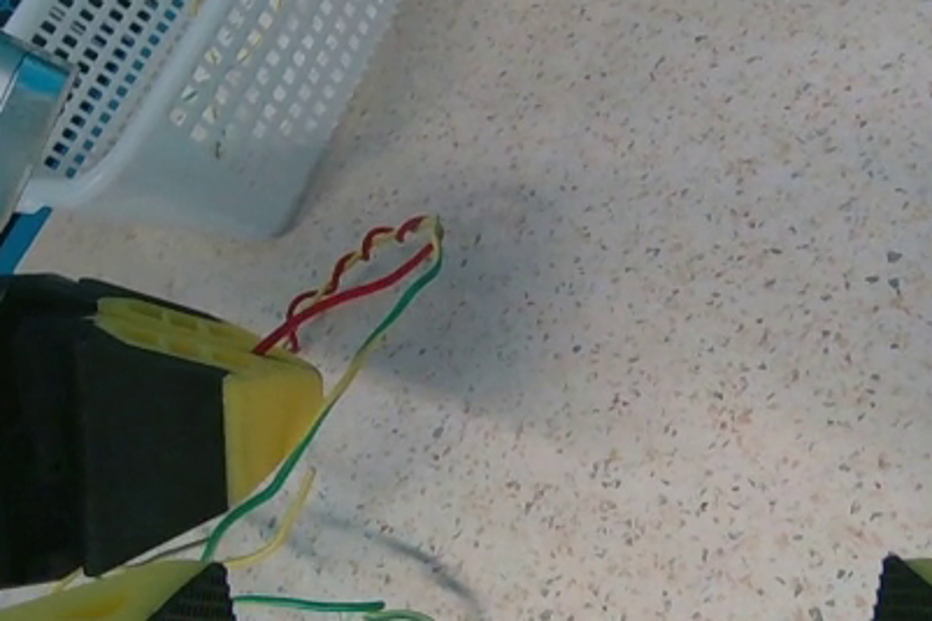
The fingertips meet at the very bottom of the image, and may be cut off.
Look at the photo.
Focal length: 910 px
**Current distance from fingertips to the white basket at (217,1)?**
0.355 metres.

